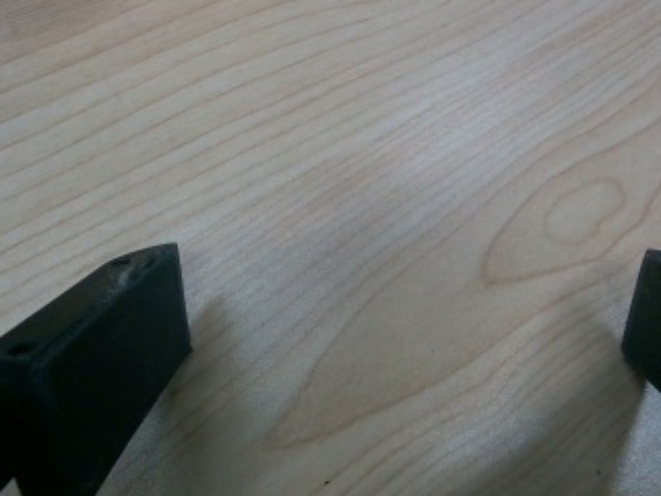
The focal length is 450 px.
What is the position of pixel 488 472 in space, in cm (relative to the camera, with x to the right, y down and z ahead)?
(3.1, 4.3, 8.4)

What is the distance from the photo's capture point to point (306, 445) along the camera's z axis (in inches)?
3.50

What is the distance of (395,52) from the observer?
0.433 ft

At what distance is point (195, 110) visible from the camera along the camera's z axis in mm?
127

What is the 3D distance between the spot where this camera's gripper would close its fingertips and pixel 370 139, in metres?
0.038

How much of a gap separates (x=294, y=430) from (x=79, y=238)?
0.069 m

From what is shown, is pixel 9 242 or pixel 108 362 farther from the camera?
pixel 9 242

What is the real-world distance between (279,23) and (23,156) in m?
0.081

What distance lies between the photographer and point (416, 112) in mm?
122

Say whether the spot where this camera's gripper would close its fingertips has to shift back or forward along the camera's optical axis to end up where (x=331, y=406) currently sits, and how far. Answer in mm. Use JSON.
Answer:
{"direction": "back", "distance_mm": 21}

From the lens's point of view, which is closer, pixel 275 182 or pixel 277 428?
pixel 277 428

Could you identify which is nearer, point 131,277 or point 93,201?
point 131,277

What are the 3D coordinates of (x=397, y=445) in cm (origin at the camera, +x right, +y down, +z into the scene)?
(1.3, 3.9, 8.8)

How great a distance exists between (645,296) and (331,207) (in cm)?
6.9

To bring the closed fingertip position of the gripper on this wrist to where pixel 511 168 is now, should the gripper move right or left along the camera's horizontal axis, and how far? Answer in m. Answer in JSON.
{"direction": "right", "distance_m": 0.029}

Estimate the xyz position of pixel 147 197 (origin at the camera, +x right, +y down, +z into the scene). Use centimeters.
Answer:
(-4.6, -1.3, 11.6)

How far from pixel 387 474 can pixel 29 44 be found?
157mm

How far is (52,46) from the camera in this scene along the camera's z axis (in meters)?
0.141

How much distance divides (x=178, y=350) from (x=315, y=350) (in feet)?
0.090

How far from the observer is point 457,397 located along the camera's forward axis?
0.090 meters

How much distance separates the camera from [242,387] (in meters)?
0.094

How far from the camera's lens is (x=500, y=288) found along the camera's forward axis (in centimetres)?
9.9

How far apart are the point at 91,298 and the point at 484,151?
9.5cm

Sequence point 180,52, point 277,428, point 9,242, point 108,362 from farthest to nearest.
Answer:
point 180,52, point 9,242, point 277,428, point 108,362

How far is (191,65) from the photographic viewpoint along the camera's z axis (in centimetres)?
13.4

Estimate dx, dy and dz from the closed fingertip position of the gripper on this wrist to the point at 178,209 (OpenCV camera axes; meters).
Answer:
(-0.055, -0.017, 0.001)

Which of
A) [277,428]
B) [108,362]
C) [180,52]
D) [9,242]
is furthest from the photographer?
[180,52]
